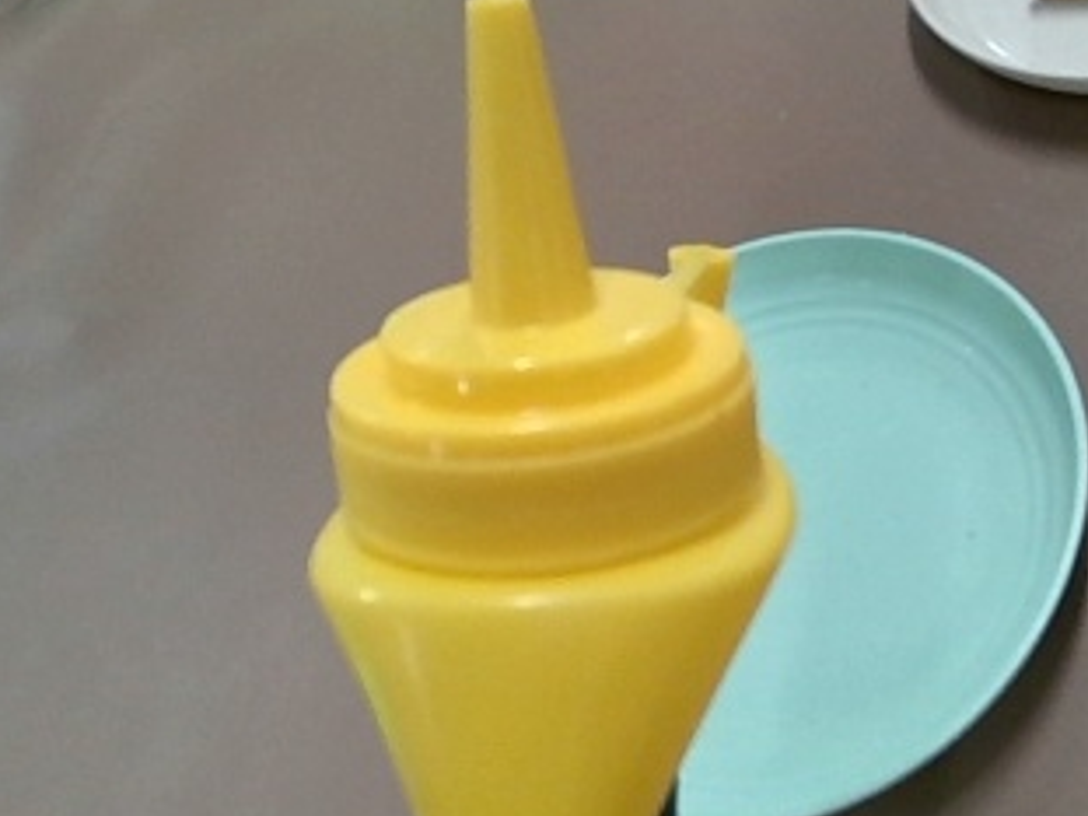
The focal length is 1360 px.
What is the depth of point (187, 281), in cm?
64.5
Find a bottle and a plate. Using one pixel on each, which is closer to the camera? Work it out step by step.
Bottle: at (554, 541), depth ≈ 11.2 cm
Plate: at (918, 390), depth ≈ 42.1 cm
Depths: 11.2 < 42.1
Closer to the camera: bottle
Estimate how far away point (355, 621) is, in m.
0.114
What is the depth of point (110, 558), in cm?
54.9
